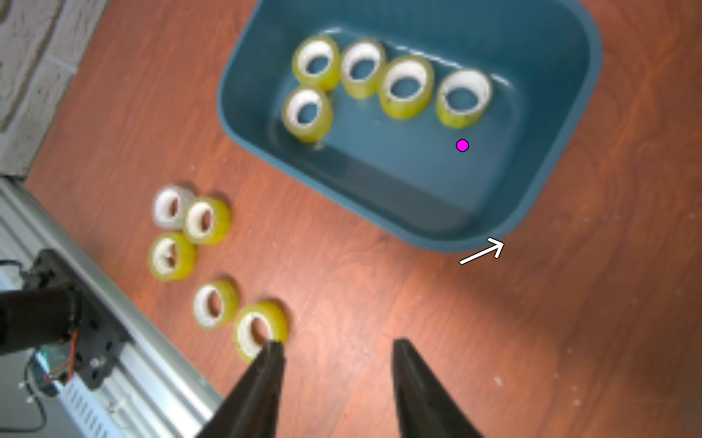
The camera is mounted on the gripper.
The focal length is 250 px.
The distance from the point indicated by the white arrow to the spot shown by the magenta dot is 0.081 m.
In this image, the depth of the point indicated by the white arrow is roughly 0.192 m.
